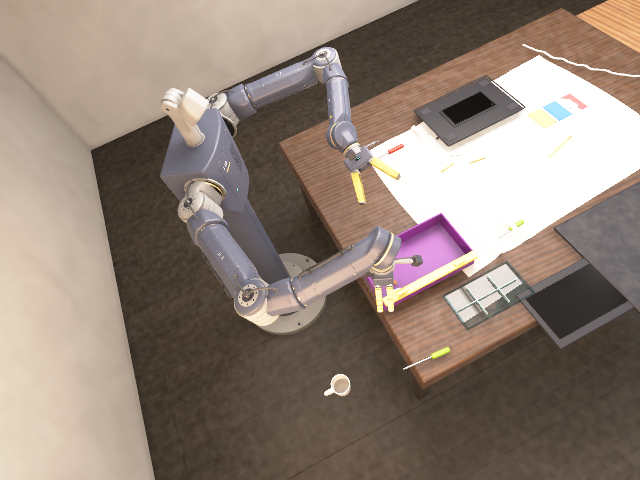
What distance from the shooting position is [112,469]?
5.961ft

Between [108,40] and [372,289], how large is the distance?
9.310 feet

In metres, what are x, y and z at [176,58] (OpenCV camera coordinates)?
(-1.201, -1.519, 3.279)

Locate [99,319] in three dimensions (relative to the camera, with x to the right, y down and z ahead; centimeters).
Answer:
(-131.2, 47.3, 233.1)

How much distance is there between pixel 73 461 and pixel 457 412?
1.766 m

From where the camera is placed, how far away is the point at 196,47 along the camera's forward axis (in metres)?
3.282

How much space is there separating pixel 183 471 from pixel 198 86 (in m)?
3.025

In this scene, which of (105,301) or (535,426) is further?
(105,301)

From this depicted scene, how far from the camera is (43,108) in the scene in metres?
3.021

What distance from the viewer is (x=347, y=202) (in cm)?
189.8

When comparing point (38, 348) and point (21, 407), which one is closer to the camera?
point (21, 407)

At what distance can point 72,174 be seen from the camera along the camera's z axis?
294.5 centimetres

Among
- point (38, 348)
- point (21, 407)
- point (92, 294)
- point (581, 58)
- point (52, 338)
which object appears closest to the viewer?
point (21, 407)

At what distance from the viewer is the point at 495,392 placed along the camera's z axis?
79.62 inches

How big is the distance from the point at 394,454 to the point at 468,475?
1.151 ft

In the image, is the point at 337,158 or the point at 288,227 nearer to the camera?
the point at 337,158

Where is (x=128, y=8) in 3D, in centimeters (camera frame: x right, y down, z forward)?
(-140.1, -169.4, 286.6)

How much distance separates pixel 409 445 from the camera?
1969mm

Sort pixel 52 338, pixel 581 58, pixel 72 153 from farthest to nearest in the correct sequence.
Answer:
pixel 72 153 → pixel 581 58 → pixel 52 338

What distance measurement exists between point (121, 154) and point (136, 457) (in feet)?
8.184

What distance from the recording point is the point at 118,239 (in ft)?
9.753

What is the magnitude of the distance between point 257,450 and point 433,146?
1.830 meters

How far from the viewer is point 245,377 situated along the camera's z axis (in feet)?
7.486
